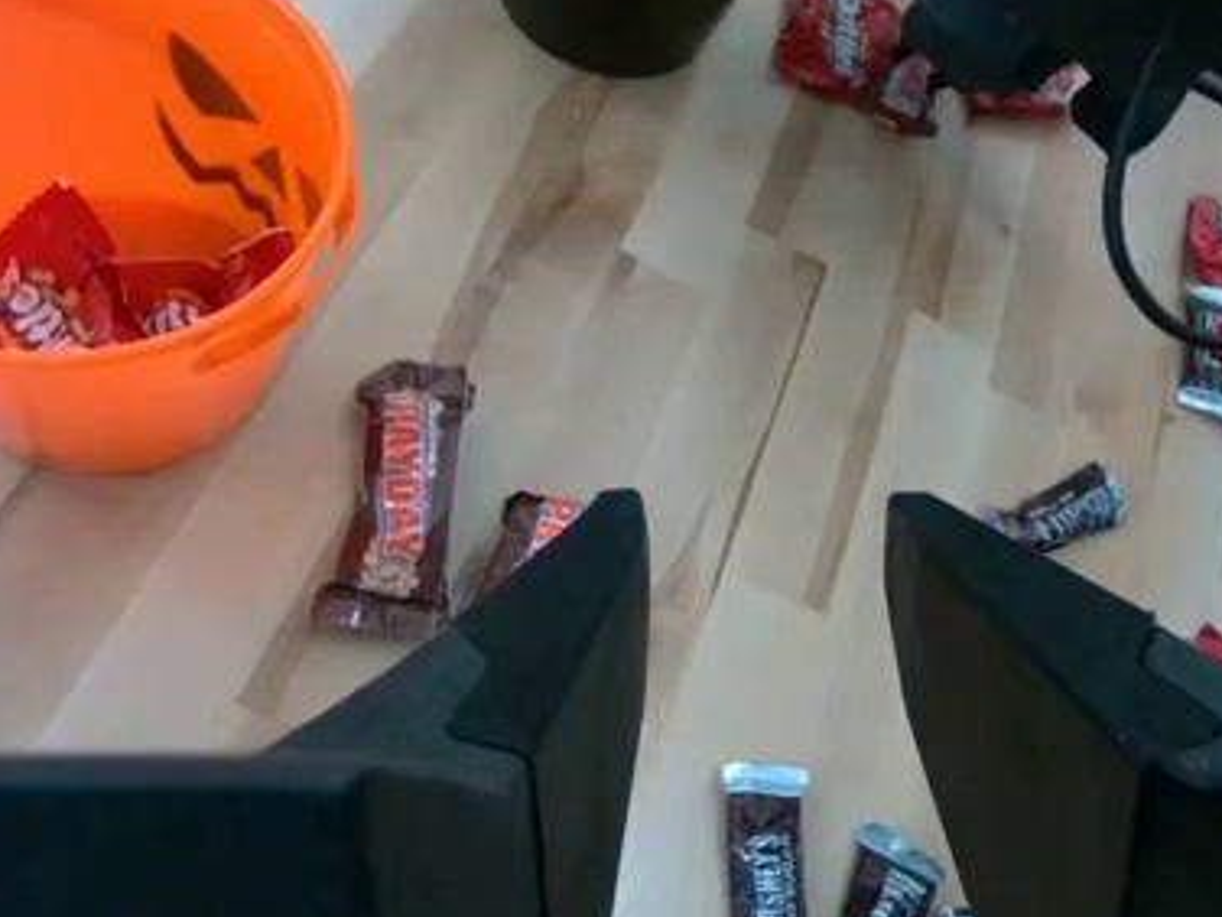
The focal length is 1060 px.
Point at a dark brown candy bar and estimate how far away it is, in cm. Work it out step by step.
Position in the image: (388, 590)
Edge pixels: (379, 630), (415, 363)
Apparent span = √((415 - 379)² + (630 - 363)²) = 269 px
Actual span ≈ 9.3 cm
Distance from the camera = focal length · actual span / apparent span = 1060 · 9.3 / 269 = 36.6 cm
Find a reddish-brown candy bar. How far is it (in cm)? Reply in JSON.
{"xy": [27, 297], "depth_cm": 34.3}
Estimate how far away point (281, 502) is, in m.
0.36
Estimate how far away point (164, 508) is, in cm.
34.3
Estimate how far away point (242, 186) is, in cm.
37.1
